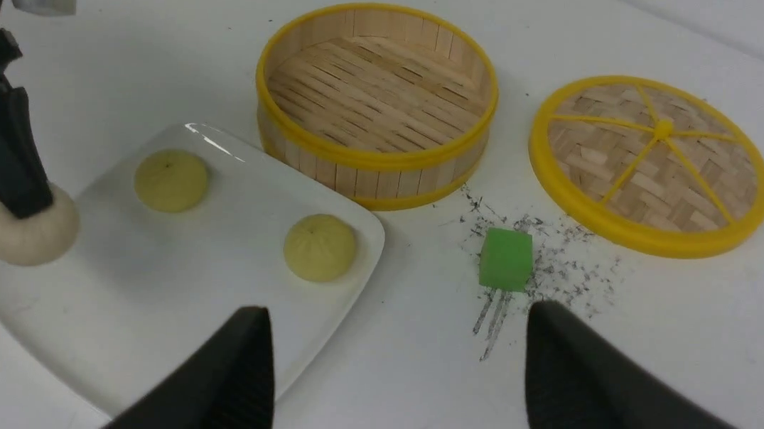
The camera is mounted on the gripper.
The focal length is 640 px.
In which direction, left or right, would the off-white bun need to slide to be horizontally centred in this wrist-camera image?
right
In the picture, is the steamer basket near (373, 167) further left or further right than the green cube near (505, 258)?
left
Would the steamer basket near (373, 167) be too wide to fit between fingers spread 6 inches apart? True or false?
true
